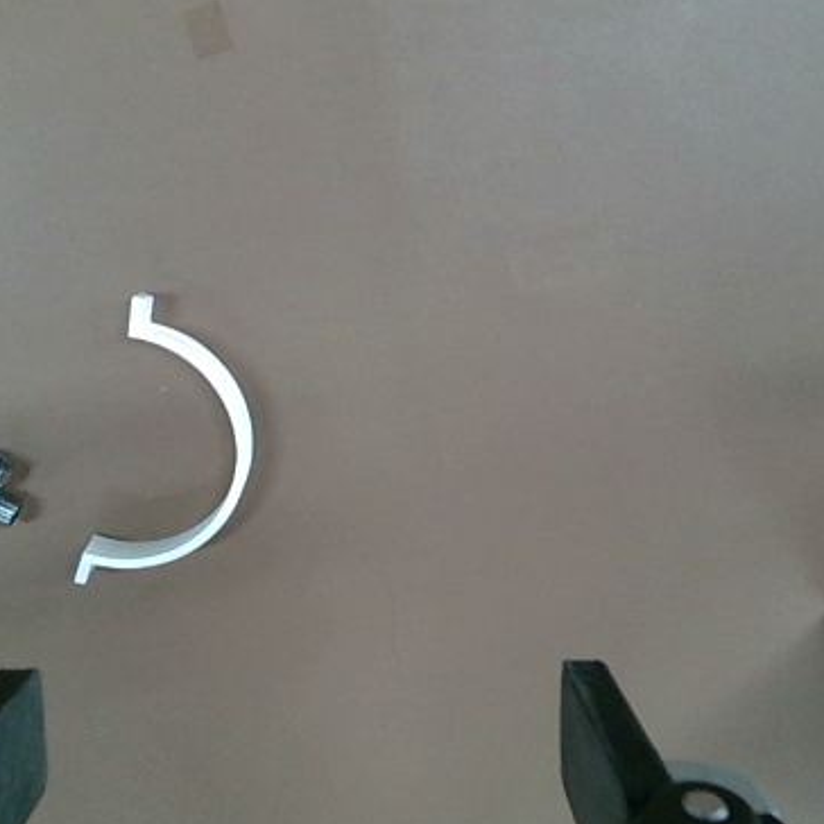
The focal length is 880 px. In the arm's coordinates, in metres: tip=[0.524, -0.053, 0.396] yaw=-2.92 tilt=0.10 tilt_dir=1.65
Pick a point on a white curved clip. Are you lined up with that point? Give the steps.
White curved clip: at (112, 553)
Going straight down, the gripper lands at: (355, 333)
Error right in the picture ≈ -0.163 m
Error up in the picture ≈ -0.141 m
Picture right, in the arm's axes = (cos(yaw), sin(yaw)) = (cos(-2.92), sin(-2.92)) = (-0.976, -0.220)
Picture up, in the arm's axes = (-sin(yaw), cos(yaw)) = (0.220, -0.976)
Move = error right * picture right + error up * picture up = -0.163 * (-0.976, -0.220) + (-0.141) * (0.220, -0.976) = (0.128, 0.173) m
Target = tip + move = (0.524, -0.053) + (0.128, 0.173) = (0.652, 0.120) m
Length of the move = sqrt(0.128^2 + 0.173^2) = 0.215 m
Lined up (within 0.02 m)? 0.215 >= 0.02, so no
